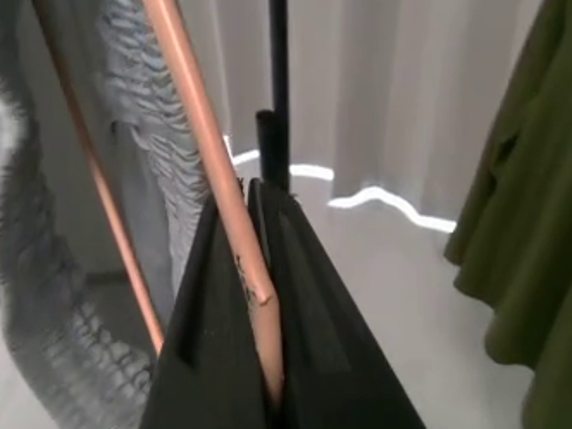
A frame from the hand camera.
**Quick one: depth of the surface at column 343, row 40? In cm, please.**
It's about 139.6 centimeters away.

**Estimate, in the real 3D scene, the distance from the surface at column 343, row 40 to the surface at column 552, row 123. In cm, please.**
roughly 84.3 centimeters

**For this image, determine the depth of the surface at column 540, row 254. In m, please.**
That's 0.668 meters.

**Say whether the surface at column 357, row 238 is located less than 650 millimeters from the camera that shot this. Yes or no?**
no

